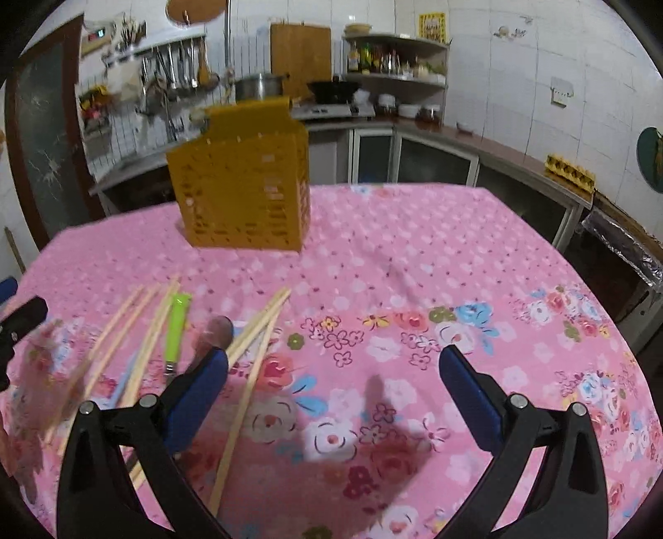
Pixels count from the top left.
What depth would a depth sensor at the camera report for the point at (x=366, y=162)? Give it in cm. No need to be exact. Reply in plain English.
From the viewpoint of this photo, the point at (x=366, y=162) is 130 cm away.
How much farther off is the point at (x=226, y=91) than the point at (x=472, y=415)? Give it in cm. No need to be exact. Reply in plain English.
With the point at (x=472, y=415) set to zero depth, the point at (x=226, y=91) sits at 104 cm.
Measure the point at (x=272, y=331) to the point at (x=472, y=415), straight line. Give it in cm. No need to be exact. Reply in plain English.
The 3D distance between the point at (x=272, y=331) and the point at (x=472, y=415) comes to 16 cm.
